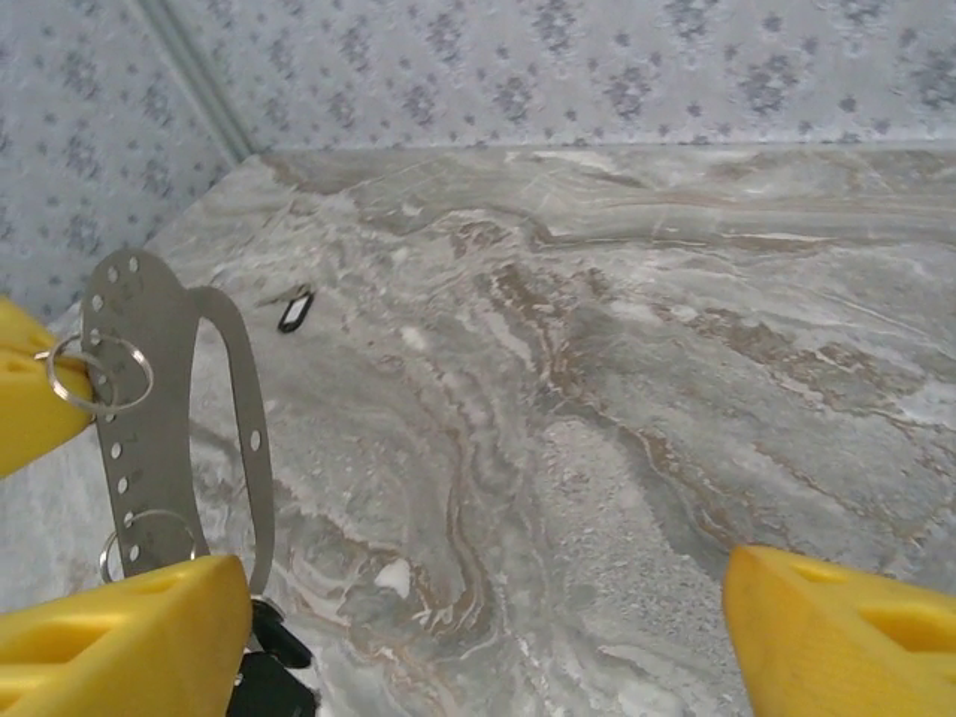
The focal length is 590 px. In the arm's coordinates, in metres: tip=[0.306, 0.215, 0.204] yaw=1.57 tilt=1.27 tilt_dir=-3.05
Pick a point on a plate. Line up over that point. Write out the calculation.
Plate: pixel (150, 389)
Where the gripper would land: below the image
Error right in the image ≈ -0.094 m
Error up in the image ≈ 0.067 m
Image right, in the arm's axes = (cos(yaw), sin(yaw)) = (cos(1.57), sin(1.57)) = (0.001, 1.000)
Image up, in the arm's axes = (-sin(yaw), cos(yaw)) = (-1.000, 0.001)
Move = error right * image right + error up * image up = -0.094 * (0.001, 1.000) + 0.067 * (-1.000, 0.001) = (-0.067, -0.094) m
Target = tip + move = (0.306, 0.215) + (-0.067, -0.094) = (0.239, 0.121) m
Length of the move = sqrt((-0.067)^2 + (-0.094)^2) = 0.115 m
Already lined up (within 0.02 m)? 0.115 >= 0.02, so no
